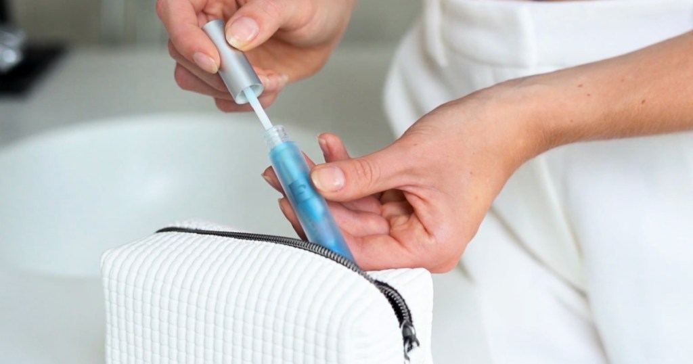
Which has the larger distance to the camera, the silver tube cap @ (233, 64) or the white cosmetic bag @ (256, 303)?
Probably the silver tube cap.
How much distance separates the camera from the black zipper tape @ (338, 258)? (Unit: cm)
About 61.5 centimetres from the camera.
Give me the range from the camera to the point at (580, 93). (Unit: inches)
Depth: 28.2 inches.
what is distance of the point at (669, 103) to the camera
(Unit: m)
The point at (669, 103) sits about 0.702 metres away.
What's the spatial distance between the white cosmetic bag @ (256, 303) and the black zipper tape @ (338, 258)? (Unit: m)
I get 0.049 metres.
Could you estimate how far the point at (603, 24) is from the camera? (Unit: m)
Around 0.774 metres.
